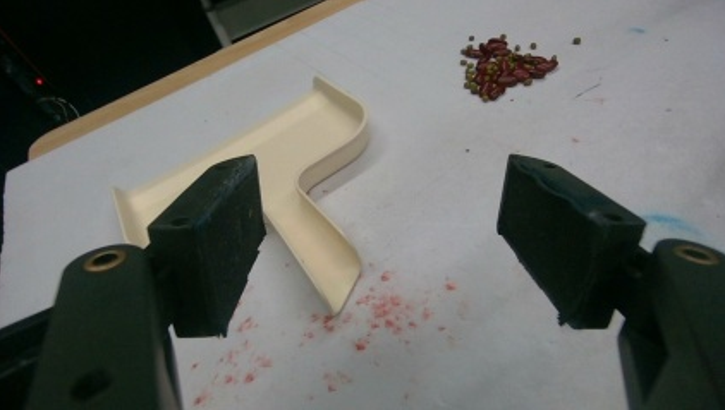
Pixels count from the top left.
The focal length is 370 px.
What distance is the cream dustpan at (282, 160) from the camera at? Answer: 26.8 centimetres
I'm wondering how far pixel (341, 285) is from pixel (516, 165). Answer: 11.7 centimetres
